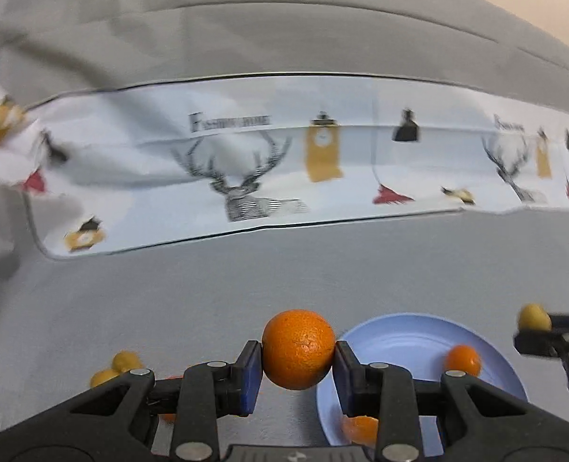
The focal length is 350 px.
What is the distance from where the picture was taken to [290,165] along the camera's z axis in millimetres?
590

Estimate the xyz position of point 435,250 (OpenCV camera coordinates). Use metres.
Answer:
(0.214, 0.025, 0.468)

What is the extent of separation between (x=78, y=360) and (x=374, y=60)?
24.22 inches

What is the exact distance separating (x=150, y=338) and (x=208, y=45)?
42.3 centimetres

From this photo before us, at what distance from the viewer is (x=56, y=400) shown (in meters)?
0.237

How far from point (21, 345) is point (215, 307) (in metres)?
0.218

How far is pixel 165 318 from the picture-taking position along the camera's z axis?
0.342m

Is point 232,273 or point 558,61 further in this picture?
point 558,61

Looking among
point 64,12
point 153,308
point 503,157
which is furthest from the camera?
point 503,157

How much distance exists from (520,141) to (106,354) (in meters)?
0.901

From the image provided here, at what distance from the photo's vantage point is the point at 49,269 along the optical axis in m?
0.372

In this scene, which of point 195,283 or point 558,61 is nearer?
point 195,283

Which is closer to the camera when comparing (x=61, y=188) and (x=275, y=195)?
(x=61, y=188)

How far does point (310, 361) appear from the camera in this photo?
0.437 feet

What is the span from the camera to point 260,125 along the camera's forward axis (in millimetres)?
548

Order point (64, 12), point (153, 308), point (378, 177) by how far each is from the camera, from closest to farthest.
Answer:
point (153, 308), point (64, 12), point (378, 177)

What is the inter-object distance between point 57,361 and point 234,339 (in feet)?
0.599

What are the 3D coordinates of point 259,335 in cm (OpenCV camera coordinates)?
(-2.5, 10.2, 33.4)

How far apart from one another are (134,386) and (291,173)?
531 mm

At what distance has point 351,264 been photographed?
433mm

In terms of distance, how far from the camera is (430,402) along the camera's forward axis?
0.280ft

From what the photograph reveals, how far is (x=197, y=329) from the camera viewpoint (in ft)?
1.094

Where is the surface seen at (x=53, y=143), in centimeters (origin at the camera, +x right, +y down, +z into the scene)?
(-33.6, -13.4, 42.2)
